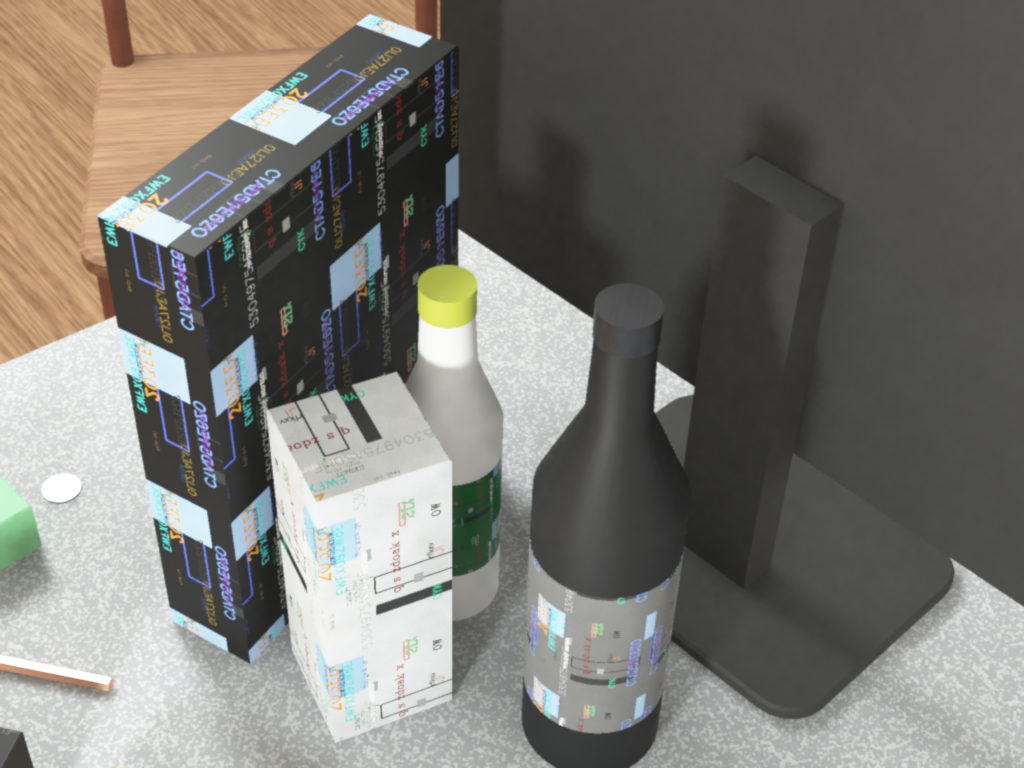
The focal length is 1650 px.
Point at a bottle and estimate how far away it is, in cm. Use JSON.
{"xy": [605, 554], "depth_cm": 76.5}
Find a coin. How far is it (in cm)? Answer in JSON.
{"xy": [61, 488], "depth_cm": 103.1}
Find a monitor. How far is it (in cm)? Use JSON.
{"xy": [804, 292], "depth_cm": 82.3}
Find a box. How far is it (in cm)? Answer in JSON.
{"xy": [365, 551], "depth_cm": 80.7}
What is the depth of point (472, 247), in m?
1.220
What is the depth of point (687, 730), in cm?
91.3
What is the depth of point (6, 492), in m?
0.980
